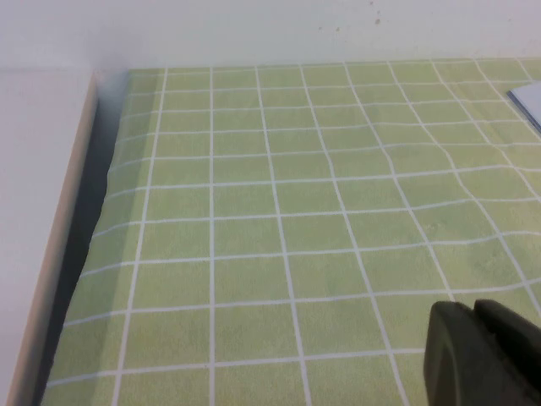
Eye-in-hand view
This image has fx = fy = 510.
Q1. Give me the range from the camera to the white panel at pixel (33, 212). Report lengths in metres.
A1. 0.392 m

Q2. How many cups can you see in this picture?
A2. None

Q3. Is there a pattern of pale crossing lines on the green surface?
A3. Yes, there is

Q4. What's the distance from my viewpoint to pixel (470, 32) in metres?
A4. 0.573 m

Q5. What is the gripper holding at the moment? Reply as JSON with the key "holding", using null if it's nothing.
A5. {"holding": null}

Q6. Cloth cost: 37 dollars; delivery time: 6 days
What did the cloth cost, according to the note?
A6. 37 dollars

